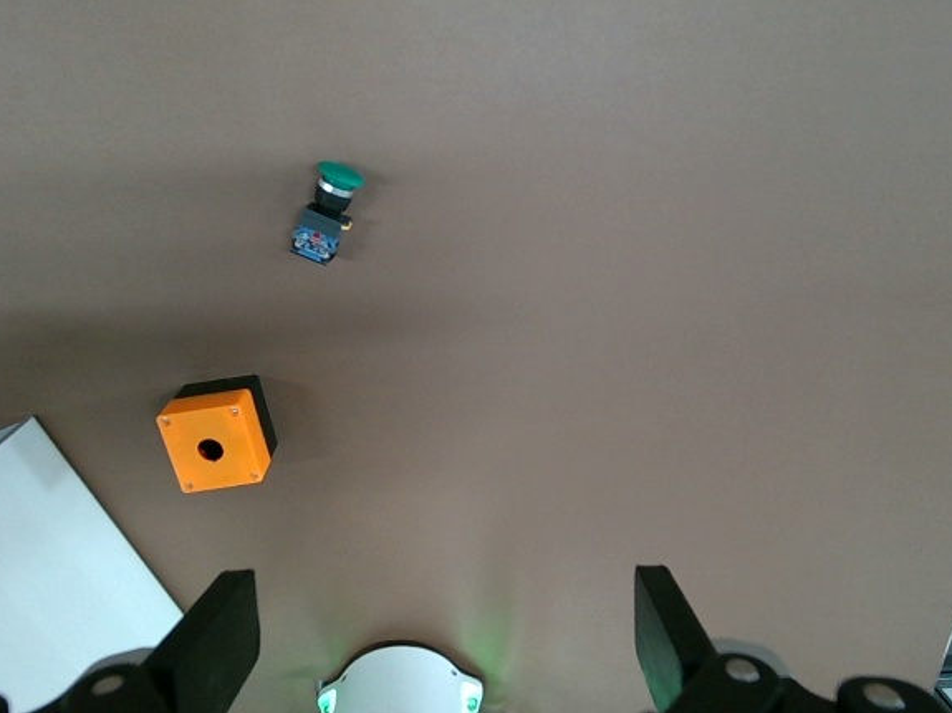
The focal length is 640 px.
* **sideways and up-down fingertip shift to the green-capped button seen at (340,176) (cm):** left: 10.5, up: 15.4
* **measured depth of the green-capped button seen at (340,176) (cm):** 51.4
